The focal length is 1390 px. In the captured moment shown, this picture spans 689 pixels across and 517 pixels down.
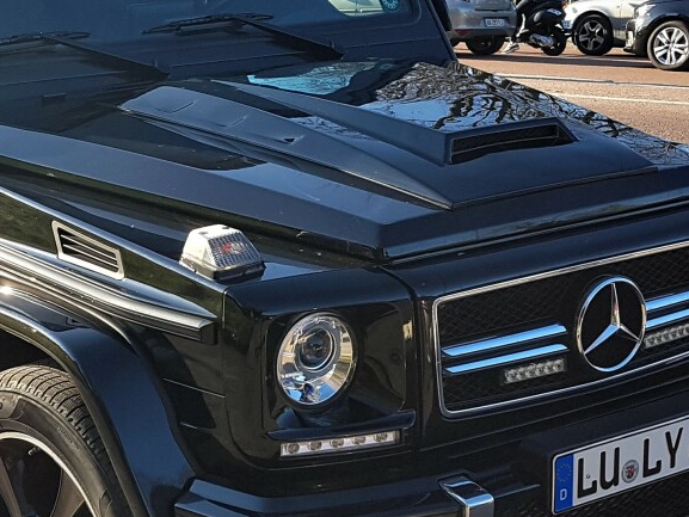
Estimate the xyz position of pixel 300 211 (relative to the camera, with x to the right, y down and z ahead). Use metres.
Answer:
(-0.10, -0.10, 3.00)

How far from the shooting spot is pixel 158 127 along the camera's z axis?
3.51 meters

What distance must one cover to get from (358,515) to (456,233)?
63 cm

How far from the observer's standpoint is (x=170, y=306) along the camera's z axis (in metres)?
2.82

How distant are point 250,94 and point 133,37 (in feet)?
1.62

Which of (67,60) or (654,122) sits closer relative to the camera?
(67,60)

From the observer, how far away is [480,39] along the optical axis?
21265mm

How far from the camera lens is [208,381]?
278 centimetres

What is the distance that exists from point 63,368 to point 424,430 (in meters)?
0.78

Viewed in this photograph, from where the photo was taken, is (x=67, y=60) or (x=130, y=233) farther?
(x=67, y=60)

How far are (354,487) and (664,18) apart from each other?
58.0 feet

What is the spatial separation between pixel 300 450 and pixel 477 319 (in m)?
0.47

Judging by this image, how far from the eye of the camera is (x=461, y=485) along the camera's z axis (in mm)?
2833

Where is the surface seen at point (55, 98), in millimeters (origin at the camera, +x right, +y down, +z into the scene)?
(-783, -434, 3730)

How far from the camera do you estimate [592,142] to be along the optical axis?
11.3 feet

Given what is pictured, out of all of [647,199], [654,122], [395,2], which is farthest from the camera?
[654,122]

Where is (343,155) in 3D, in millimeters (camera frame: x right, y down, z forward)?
(-4, -238, 3233)

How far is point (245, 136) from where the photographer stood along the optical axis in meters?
3.40

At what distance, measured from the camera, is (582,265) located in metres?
3.02

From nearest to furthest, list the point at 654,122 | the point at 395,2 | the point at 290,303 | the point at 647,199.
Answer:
the point at 290,303
the point at 647,199
the point at 395,2
the point at 654,122

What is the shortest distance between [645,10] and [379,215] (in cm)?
1786

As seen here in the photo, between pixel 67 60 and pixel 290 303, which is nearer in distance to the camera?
pixel 290 303

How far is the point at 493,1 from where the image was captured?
2096 cm
